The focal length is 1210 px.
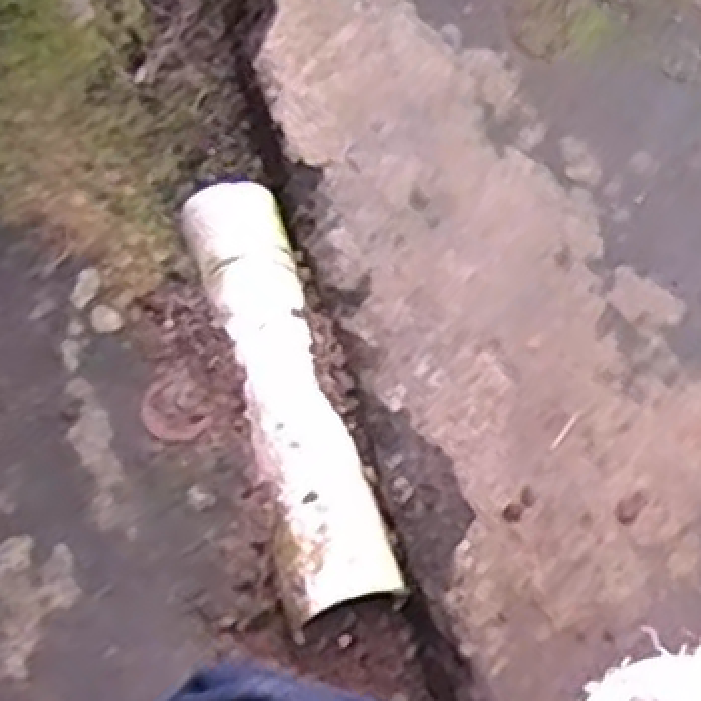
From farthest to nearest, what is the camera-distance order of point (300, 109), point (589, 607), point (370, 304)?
point (300, 109), point (370, 304), point (589, 607)

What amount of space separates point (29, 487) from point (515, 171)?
18.74 inches

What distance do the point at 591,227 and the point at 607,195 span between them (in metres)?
0.041

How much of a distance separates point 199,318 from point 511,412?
274mm

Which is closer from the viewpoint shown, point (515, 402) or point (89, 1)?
point (515, 402)

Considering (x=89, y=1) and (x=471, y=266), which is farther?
(x=89, y=1)

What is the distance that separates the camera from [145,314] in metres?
1.027

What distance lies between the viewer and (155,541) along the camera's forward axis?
3.033 feet

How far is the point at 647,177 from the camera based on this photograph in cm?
105.1

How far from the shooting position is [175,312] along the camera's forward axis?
3.389 ft

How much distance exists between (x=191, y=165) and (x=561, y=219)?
388 mm

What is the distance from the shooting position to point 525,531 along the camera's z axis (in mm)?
898

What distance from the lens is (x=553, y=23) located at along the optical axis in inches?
45.83

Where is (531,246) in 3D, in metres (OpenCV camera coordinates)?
(0.154, -0.088, 1.022)

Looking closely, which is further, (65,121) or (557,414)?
(65,121)

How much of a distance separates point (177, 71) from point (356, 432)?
1.640ft

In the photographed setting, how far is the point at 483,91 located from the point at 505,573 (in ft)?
1.512

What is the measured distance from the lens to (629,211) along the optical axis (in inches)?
40.85

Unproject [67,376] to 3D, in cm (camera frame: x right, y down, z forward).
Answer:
(-21.9, 1.7, 98.2)

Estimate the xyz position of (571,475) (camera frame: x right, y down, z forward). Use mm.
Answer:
(166, 92, 919)

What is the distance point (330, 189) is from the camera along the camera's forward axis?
1070 mm

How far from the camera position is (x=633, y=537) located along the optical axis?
2.932 feet

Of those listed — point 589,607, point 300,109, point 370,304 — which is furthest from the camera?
point 300,109
